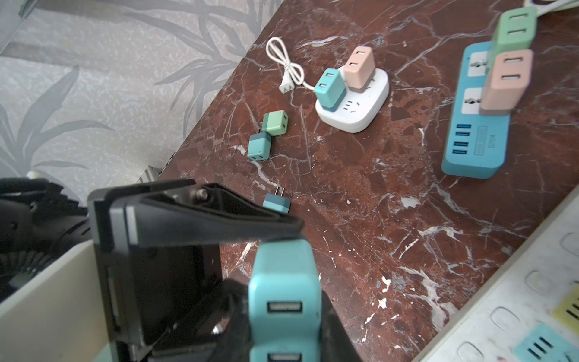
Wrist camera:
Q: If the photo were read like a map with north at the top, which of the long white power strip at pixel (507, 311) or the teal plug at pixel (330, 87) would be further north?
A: The teal plug
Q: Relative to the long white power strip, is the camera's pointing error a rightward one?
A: No
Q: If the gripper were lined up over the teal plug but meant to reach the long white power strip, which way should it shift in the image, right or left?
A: Right
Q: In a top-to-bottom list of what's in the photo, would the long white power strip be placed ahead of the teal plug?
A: No
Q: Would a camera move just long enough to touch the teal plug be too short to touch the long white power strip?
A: No
